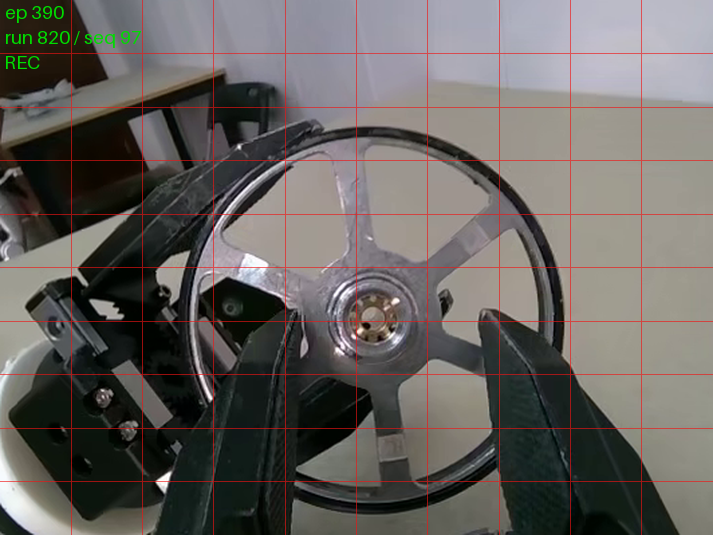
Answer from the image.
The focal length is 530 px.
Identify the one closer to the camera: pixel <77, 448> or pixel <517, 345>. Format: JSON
{"estimate": "pixel <517, 345>"}

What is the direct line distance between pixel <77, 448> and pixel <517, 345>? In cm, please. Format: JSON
{"estimate_cm": 11.7}

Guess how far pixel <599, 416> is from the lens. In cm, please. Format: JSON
{"estimate_cm": 7.4}

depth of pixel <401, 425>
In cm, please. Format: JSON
{"estimate_cm": 10.5}

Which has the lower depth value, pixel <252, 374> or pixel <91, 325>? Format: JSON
{"estimate": "pixel <252, 374>"}

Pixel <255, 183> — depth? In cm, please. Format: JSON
{"estimate_cm": 11.2}

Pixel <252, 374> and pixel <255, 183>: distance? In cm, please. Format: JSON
{"estimate_cm": 4.8}

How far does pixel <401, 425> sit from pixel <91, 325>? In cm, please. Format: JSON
{"estimate_cm": 8.6}

